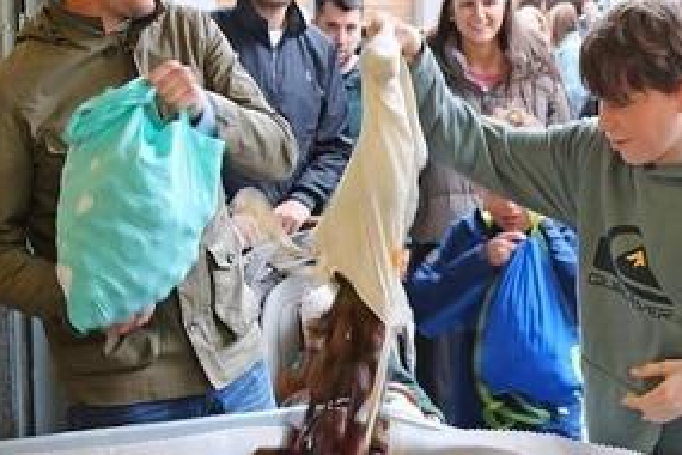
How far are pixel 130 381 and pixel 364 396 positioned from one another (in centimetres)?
95

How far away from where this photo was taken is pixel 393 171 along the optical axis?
240 centimetres

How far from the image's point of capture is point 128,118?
2937 mm

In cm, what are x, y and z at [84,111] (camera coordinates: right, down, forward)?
(-40, -18, 296)

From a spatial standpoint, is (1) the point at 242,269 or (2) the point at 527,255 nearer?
(1) the point at 242,269

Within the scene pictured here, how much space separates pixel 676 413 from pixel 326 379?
0.52m

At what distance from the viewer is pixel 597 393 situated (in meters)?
2.97

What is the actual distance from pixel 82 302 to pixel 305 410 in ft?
1.48

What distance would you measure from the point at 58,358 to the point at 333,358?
3.45 ft

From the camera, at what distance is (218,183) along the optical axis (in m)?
3.22

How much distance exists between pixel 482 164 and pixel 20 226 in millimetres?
891

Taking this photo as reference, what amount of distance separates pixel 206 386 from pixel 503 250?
2058 mm

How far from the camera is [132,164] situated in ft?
9.59

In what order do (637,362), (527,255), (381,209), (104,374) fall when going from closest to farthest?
1. (381,209)
2. (637,362)
3. (104,374)
4. (527,255)

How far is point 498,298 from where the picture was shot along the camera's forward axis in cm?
539

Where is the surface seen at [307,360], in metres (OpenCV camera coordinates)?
(-0.05, 0.19, 2.67)

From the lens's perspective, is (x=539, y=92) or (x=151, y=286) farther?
(x=539, y=92)

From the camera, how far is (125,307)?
10.0ft

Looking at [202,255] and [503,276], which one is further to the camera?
[503,276]

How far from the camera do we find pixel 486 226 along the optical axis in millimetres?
5485

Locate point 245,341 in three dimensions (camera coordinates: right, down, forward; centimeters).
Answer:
(-18, 21, 354)

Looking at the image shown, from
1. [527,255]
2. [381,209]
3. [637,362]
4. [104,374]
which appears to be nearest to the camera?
[381,209]

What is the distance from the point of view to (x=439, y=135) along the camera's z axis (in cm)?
298
